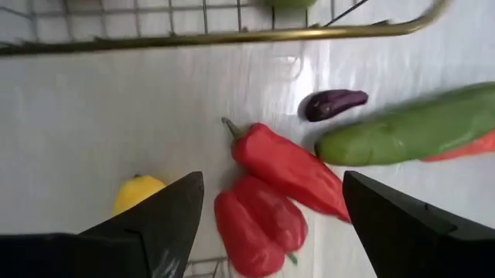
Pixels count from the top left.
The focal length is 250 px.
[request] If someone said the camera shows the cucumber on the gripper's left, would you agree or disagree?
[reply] Disagree
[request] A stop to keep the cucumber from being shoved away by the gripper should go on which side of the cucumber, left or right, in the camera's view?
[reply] Right
